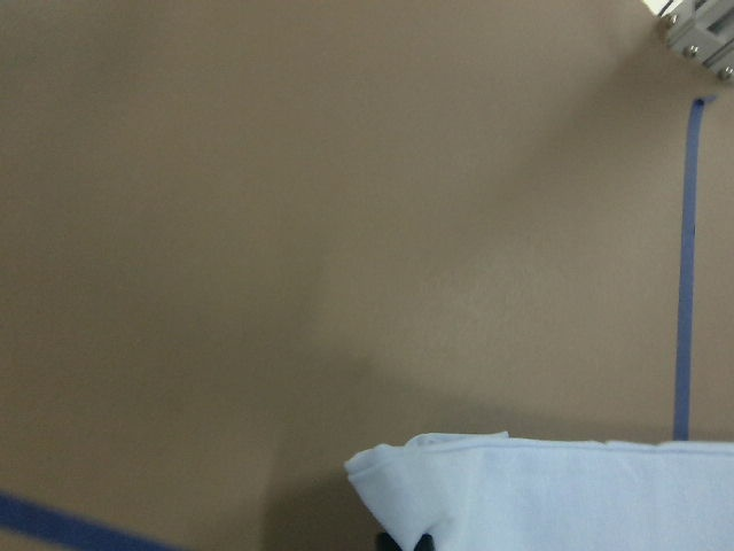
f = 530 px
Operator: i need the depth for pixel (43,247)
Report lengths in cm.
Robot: 20.7 centimetres
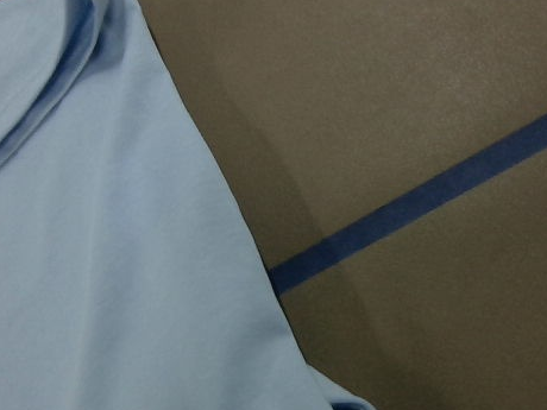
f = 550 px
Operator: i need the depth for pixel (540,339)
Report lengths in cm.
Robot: 15.2 centimetres
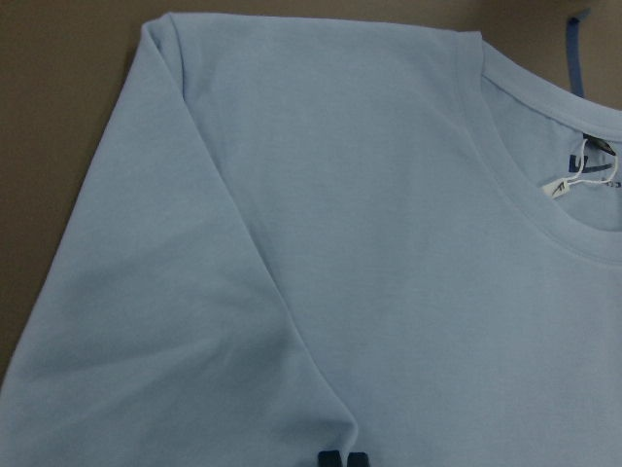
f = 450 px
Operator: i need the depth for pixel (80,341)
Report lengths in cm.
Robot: 15.0 centimetres
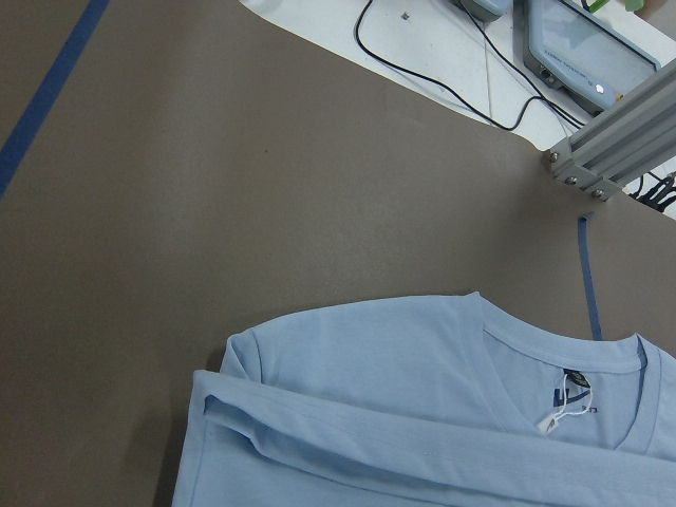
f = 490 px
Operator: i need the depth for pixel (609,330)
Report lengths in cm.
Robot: 38.4 centimetres
